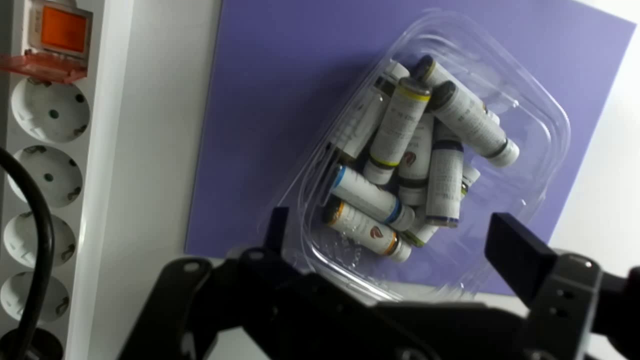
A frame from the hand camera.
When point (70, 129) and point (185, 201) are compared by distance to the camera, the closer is point (70, 129).
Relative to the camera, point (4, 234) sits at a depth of 9.0 in.
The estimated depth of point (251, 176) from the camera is 11.3 in.
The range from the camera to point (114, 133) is 10.1 in.
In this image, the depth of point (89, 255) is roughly 10.3 in.
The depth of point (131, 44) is 9.7 in.
